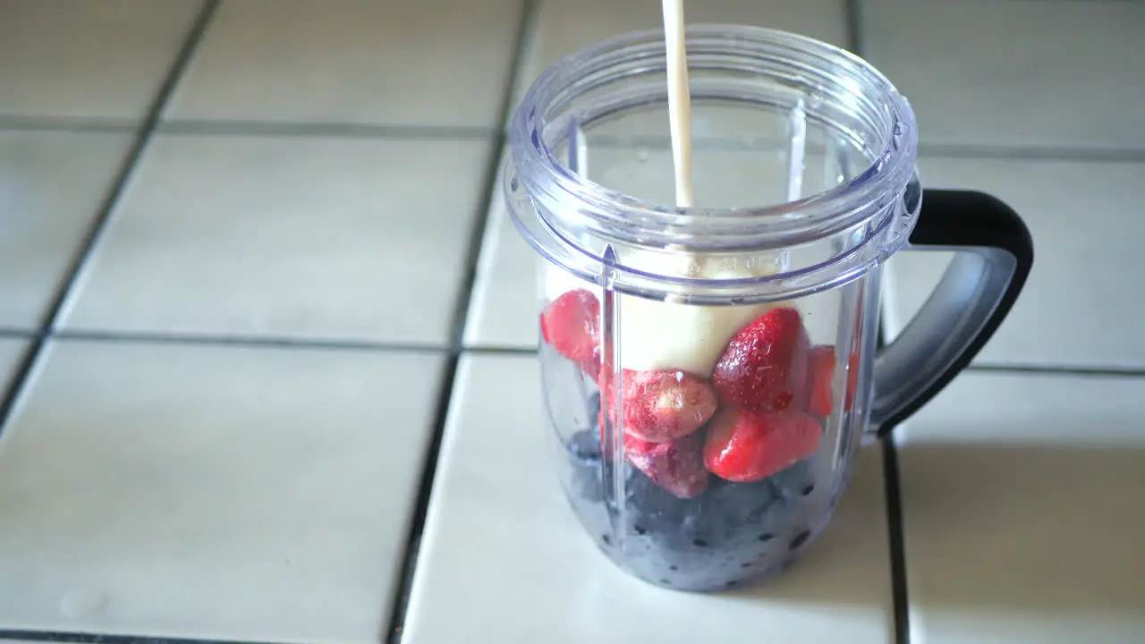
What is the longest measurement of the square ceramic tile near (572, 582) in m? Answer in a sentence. The estimate for the length of the square ceramic tile near (572, 582) is 0.138 metres.
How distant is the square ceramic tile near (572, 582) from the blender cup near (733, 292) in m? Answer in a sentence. The segment joining the blender cup near (733, 292) and the square ceramic tile near (572, 582) has a length of 0.115 metres.
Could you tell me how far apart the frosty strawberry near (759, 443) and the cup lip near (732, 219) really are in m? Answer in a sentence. Between the frosty strawberry near (759, 443) and the cup lip near (732, 219), the distance is 0.067 metres.
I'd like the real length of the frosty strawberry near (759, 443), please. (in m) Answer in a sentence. The span of the frosty strawberry near (759, 443) along its longest direction is 0.031 metres.
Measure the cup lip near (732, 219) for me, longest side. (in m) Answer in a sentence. The overall length of the cup lip near (732, 219) works out to 0.102 metres.
